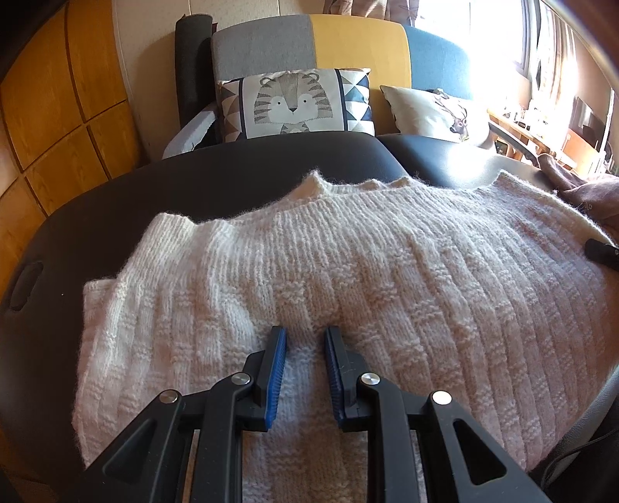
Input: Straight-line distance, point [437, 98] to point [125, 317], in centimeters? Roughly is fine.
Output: 105 cm
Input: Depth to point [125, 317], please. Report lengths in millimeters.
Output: 119 mm
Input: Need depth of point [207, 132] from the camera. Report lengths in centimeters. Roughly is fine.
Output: 71 cm
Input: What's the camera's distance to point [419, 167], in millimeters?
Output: 291 mm
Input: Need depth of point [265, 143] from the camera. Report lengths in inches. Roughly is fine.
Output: 14 in
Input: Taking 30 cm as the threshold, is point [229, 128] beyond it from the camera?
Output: yes
